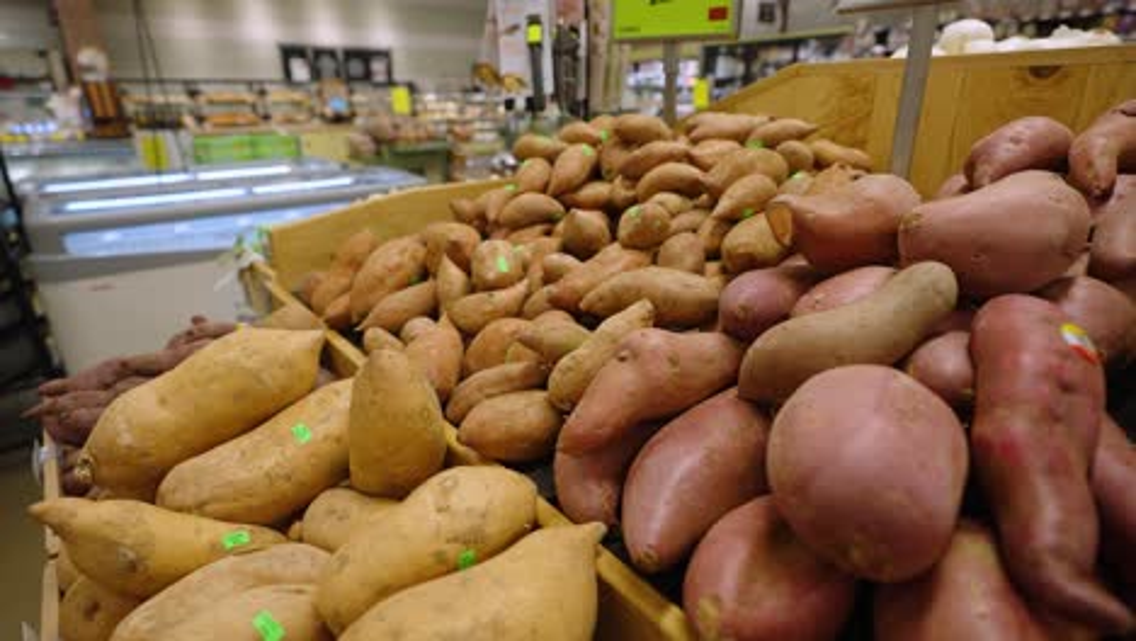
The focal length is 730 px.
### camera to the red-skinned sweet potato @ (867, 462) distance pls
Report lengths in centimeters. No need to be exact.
33 cm

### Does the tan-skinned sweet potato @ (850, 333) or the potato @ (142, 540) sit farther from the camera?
The potato

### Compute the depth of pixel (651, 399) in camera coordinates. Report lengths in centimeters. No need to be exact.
49 cm

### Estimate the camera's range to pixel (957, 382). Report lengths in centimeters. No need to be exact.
39 cm

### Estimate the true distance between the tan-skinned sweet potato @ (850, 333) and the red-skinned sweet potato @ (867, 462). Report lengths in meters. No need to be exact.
0.09 m

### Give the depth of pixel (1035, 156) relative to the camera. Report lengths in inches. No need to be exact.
21 in

